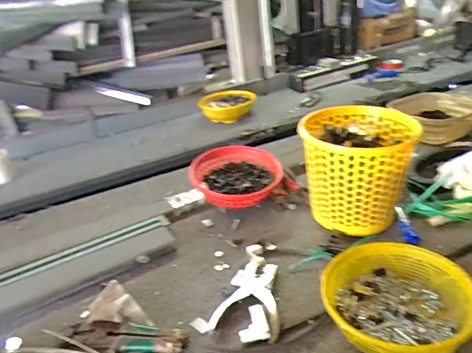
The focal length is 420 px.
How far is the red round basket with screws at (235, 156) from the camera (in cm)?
92.2
